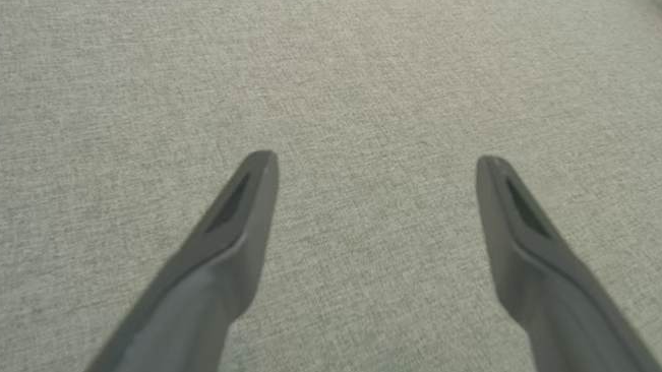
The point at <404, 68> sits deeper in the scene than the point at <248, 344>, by 0.096 m.
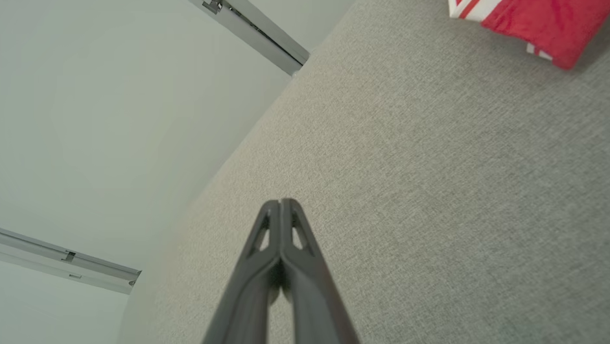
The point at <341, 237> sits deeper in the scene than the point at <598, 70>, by 0.073 m.
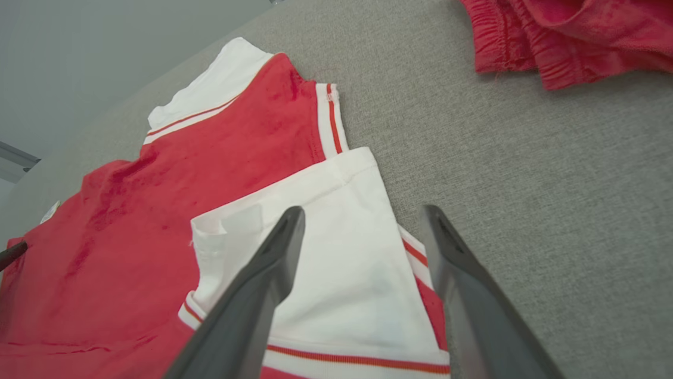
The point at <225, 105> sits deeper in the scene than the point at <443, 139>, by 0.101 m.
